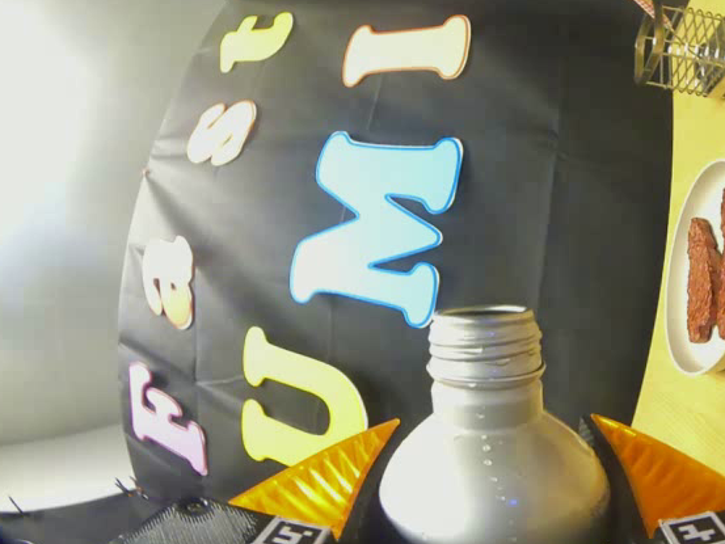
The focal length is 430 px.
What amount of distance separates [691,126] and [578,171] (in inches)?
7.74

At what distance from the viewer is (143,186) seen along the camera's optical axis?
113.7cm

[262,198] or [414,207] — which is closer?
[414,207]

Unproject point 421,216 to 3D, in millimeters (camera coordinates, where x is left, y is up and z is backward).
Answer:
(-95, 103, -695)

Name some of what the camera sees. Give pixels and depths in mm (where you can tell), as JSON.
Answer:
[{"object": "small white dish", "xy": [715, 268], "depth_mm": 287}, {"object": "wire holder", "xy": [691, 51]}, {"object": "silver bottle", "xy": [492, 497], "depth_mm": 82}]

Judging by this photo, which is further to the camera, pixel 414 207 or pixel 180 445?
pixel 180 445

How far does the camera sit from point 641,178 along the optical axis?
1.754 feet

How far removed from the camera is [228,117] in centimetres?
97.8

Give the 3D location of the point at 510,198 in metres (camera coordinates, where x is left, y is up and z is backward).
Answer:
(-0.226, 0.132, -0.630)

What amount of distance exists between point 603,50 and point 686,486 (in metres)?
0.792

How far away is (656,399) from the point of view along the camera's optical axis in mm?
383

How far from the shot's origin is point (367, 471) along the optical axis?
0.110m

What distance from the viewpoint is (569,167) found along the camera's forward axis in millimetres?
590

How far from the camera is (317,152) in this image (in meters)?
0.816

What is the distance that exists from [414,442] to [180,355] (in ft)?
3.286

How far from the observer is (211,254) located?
92.7cm

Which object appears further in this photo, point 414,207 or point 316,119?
point 316,119

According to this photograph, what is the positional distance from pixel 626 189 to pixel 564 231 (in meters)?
0.124
